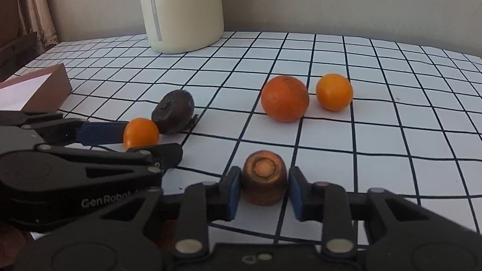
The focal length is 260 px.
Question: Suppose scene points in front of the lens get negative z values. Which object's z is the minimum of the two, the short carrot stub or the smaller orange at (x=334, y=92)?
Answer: the smaller orange

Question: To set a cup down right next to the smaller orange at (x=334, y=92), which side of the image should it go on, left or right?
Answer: right

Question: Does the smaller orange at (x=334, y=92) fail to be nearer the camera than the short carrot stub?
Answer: yes

